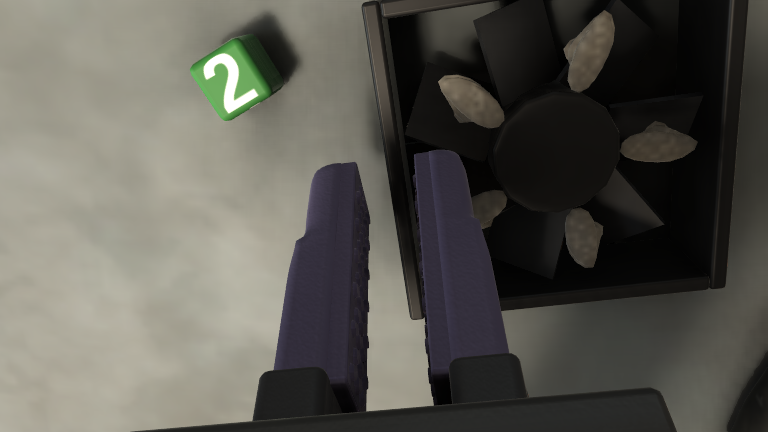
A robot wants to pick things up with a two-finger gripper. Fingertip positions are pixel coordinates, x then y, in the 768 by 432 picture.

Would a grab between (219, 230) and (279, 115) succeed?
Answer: No

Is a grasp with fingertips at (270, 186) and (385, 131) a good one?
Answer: No

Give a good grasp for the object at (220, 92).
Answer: [[187, 110], [306, 35]]

